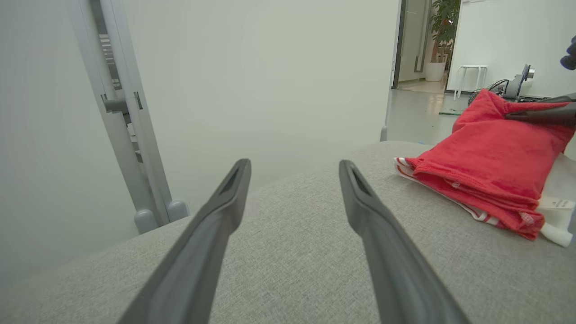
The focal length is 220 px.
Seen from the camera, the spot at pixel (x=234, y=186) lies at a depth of 8.6 cm.
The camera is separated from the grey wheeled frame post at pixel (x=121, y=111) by 45.0 cm.
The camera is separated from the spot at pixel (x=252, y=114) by 63.4 cm.
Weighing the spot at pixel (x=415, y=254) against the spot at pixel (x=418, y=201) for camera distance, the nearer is the spot at pixel (x=415, y=254).
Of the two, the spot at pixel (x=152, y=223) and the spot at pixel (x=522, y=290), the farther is the spot at pixel (x=152, y=223).
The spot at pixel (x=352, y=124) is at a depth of 95.1 cm.
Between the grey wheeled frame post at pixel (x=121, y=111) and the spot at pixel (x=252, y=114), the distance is 30.6 cm.
